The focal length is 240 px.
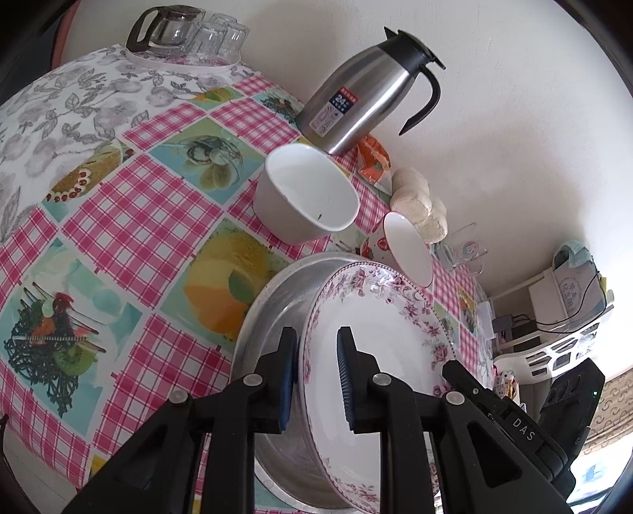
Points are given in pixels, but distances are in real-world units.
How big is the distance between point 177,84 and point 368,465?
51.2 cm

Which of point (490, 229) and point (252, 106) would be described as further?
point (490, 229)

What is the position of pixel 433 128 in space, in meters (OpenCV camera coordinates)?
(0.272, -0.333, 0.442)

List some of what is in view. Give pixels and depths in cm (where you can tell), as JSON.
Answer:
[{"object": "strawberry-patterned bowl", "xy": [404, 248], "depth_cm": 34.2}, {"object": "round metal basin", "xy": [272, 316]}, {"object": "steel thermos jug", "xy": [367, 95], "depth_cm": 30.6}, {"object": "small white bowl", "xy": [304, 194], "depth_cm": 30.6}, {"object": "checked tablecloth", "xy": [131, 221], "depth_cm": 16.7}]

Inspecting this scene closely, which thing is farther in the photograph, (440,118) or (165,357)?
(440,118)

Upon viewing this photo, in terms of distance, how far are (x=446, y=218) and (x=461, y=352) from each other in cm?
37.3

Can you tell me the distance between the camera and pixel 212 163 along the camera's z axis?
0.245m

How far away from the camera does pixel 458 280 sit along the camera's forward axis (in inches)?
22.02

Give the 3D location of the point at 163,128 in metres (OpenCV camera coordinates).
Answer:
(-0.188, -0.178, 0.217)

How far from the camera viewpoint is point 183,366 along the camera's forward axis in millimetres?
156

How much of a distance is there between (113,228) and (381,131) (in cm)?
55.1

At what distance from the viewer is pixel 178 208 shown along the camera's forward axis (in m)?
0.201

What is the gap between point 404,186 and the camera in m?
0.430

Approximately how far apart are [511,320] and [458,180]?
0.413m

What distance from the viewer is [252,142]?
11.68 inches

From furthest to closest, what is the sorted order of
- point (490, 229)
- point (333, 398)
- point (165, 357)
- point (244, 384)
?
point (490, 229)
point (165, 357)
point (333, 398)
point (244, 384)

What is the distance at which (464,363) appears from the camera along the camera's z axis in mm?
424

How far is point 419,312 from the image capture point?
202 mm
